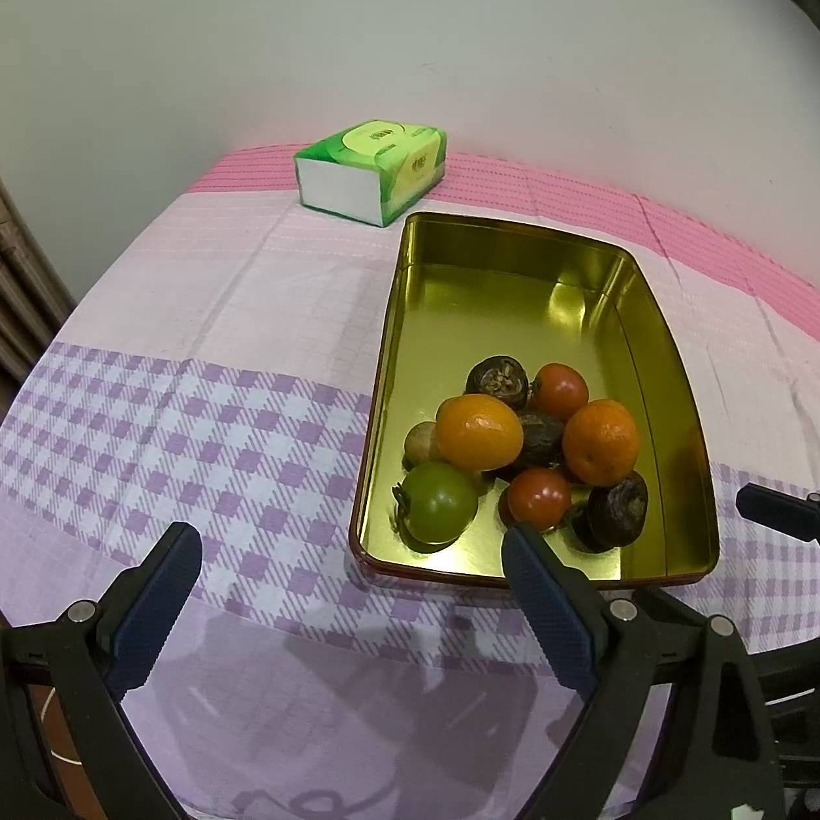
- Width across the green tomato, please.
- Approximately 3.5 centimeters.
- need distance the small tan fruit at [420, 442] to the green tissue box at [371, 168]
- Approximately 23.4 centimeters.
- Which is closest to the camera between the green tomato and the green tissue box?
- The green tomato.
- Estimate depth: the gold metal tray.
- Approximately 17.8 centimeters.
